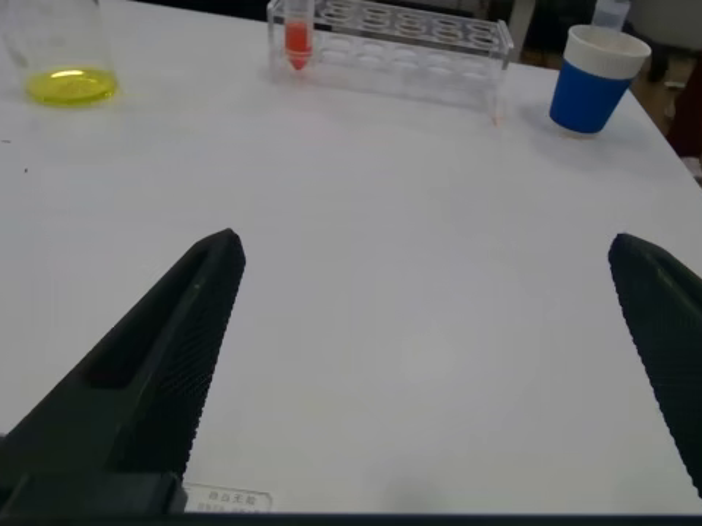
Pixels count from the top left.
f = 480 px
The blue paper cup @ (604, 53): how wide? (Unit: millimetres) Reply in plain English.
The span of the blue paper cup @ (604, 53) from edge to edge is 64 mm.

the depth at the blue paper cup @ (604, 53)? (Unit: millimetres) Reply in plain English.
The z-distance from the camera to the blue paper cup @ (604, 53) is 434 mm.

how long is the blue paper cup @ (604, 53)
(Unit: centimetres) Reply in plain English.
At its longest, the blue paper cup @ (604, 53) measures roughly 10 cm.

